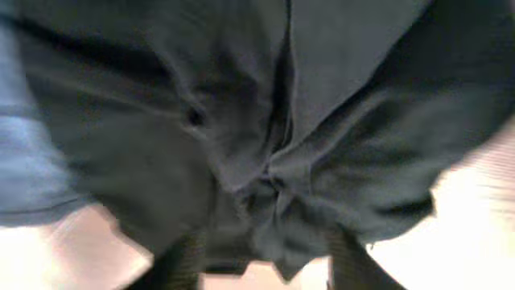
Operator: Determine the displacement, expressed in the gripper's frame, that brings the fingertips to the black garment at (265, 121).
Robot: 0.5cm to the right, then 2.4cm up, then 6.0cm forward
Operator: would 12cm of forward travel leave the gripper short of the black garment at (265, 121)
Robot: no
